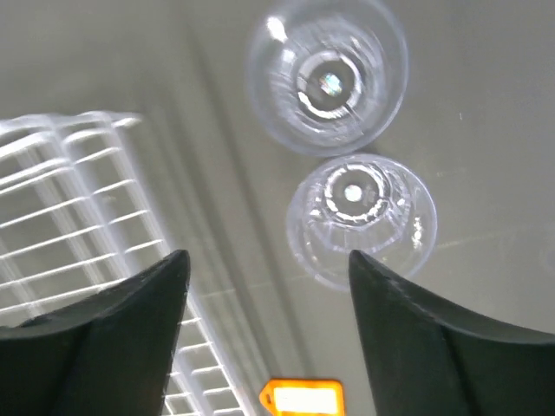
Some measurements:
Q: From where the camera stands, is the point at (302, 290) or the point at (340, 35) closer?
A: The point at (340, 35)
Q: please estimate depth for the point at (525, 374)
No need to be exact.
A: 50 millimetres
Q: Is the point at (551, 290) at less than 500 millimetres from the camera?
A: Yes
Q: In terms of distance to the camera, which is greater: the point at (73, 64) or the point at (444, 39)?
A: The point at (73, 64)
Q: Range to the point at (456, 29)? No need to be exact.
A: 228 millimetres
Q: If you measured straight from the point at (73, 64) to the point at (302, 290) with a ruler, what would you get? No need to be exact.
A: 274 millimetres
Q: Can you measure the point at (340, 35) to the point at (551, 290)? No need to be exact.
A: 261 millimetres
